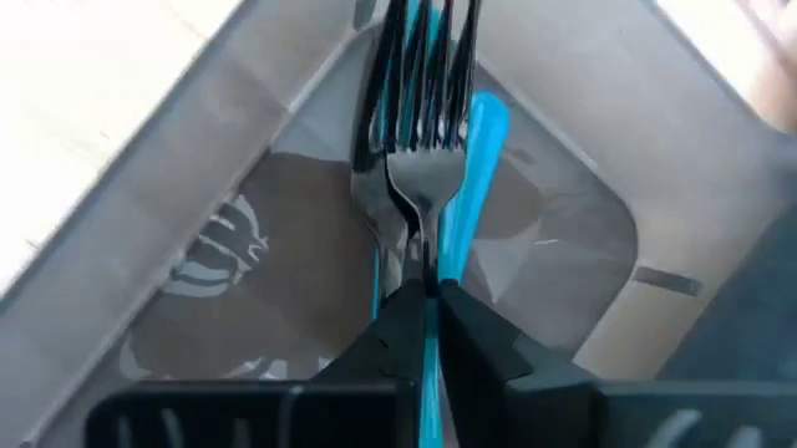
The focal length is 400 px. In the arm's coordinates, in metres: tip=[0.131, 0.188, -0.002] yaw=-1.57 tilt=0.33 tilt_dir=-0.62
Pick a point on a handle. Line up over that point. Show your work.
Handle: pixel (426, 276)
Going straight down, the gripper lands at: (419, 281)
Gap right in the picture ≈ -0.003 m
Gap up in the picture ≈ 0.006 m
Picture right, in the arm's axes = (cos(yaw), sin(yaw)) = (cos(-1.57), sin(-1.57)) = (0.001, -1.000)
Picture up, in the arm's axes = (-sin(yaw), cos(yaw)) = (1.000, 0.001)
Move = gap right * picture right + gap up * picture up = -0.003 * (0.001, -1.000) + 0.006 * (1.000, 0.001) = (0.006, 0.003) m
New position = tip + move = (0.131, 0.188) + (0.006, 0.003) = (0.137, 0.191) m
Distance to move = sqrt(0.006^2 + 0.003^2) = 0.007 m
Lined up before moving (within 0.02 m)? 0.007 < 0.02, so yes
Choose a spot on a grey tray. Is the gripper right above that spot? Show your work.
Grey tray: pixel (250, 163)
Going straight down, the gripper lands at: (419, 281)
Gap right in the picture ≈ -0.049 m
Gap up in the picture ≈ 0.036 m
Picture right, in the arm's axes = (cos(yaw), sin(yaw)) = (cos(-1.57), sin(-1.57)) = (0.001, -1.000)
Picture up, in the arm's axes = (-sin(yaw), cos(yaw)) = (1.000, 0.001)
Move = gap right * picture right + gap up * picture up = -0.049 * (0.001, -1.000) + 0.036 * (1.000, 0.001) = (0.036, 0.049) m
New position = tip + move = (0.131, 0.188) + (0.036, 0.049) = (0.167, 0.237) m
Distance to move = sqrt(0.036^2 + 0.049^2) = 0.061 m
Lined up (within 0.02 m)? 0.061 >= 0.02, so no
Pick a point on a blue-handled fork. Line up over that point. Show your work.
Blue-handled fork: pixel (430, 149)
Going straight down, the gripper lands at: (419, 281)
Gap right in the picture ≈ -0.002 m
Gap up in the picture ≈ 0.039 m
Picture right, in the arm's axes = (cos(yaw), sin(yaw)) = (cos(-1.57), sin(-1.57)) = (0.001, -1.000)
Picture up, in the arm's axes = (-sin(yaw), cos(yaw)) = (1.000, 0.001)
Move = gap right * picture right + gap up * picture up = -0.002 * (0.001, -1.000) + 0.039 * (1.000, 0.001) = (0.039, 0.002) m
New position = tip + move = (0.131, 0.188) + (0.039, 0.002) = (0.170, 0.190) m
Distance to move = sqrt(0.039^2 + 0.002^2) = 0.039 m
Lined up before moving (within 0.02 m)? 0.039 >= 0.02, so no
